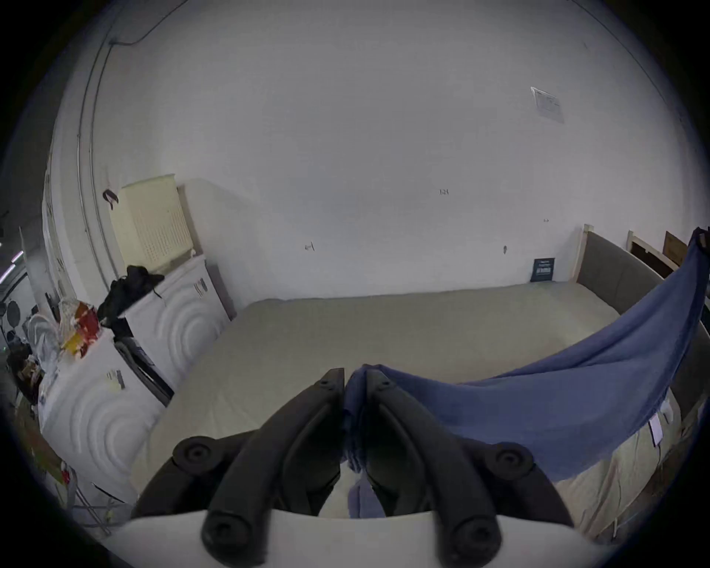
Looking at this photo, is pixel x=500, y=240 or pixel x=345, y=447 farther from where the picture was taken?
1: pixel x=345, y=447
2: pixel x=500, y=240

2

Distance, pixel x=354, y=105 to pixel x=309, y=125?
1: 12.3 centimetres
2: 20.3 centimetres

2

For the log: distance between pixel x=345, y=447 and pixel x=500, y=240?
1: 108.4 centimetres
2: 176.5 centimetres

1

Report the depth difference of pixel x=422, y=296 with respect to pixel x=470, y=193.
1: 11.4 centimetres
2: 18.8 centimetres

2

Length of the straight line joining pixel x=255, y=341 and pixel x=470, y=193?
1: 112.7 centimetres
2: 162.1 centimetres

1

From where this photo was taken, how far away is pixel x=255, y=341?
1: 157.5 centimetres
2: 308.7 centimetres
3: 80.4 centimetres

3

What is the depth value of pixel x=354, y=105?
1: 38.4 centimetres
2: 64.6 centimetres

2

camera to pixel x=309, y=125 distance pls
1: 43.0 centimetres
2: 69.9 centimetres
3: 16.2 centimetres
4: 26.4 centimetres

2

